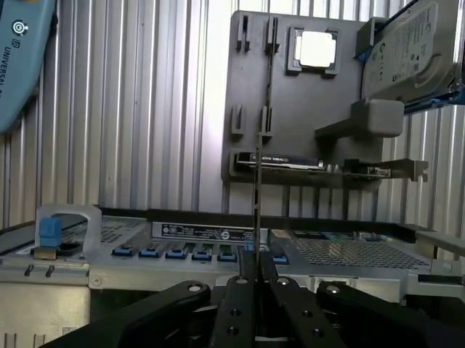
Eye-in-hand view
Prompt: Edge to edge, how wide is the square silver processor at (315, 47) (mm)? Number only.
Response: 49

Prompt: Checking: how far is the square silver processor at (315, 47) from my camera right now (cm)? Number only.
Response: 34.8

